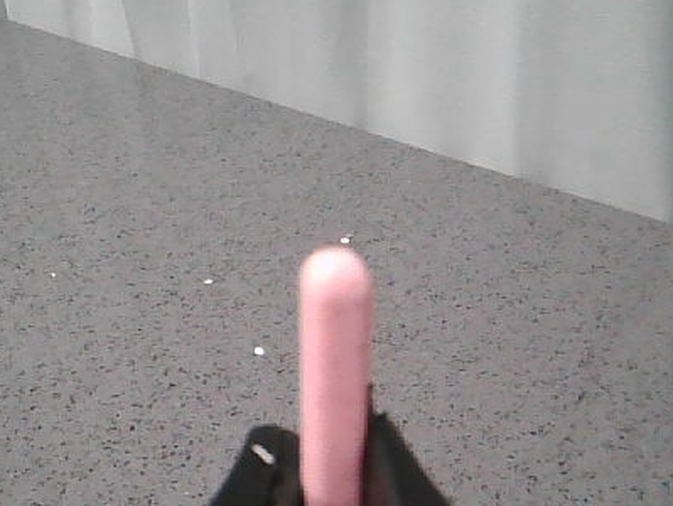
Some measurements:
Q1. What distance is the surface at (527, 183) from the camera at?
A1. About 61.5 centimetres

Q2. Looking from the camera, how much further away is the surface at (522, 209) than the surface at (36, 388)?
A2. About 14.5 centimetres

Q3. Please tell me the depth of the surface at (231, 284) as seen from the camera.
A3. About 51.4 centimetres

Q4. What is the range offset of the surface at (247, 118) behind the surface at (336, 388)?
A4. About 61.5 centimetres

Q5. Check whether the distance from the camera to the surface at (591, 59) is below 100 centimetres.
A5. Yes

